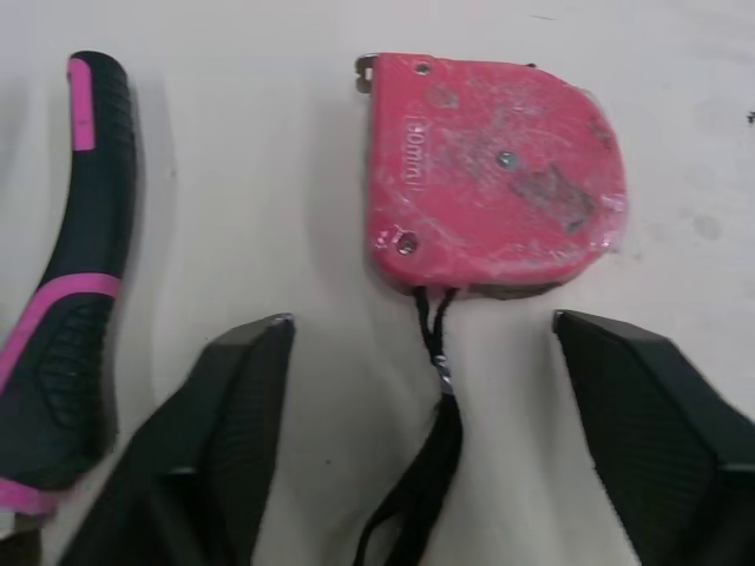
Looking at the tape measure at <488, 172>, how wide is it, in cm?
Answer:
6.1
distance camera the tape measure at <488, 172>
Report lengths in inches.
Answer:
4.1
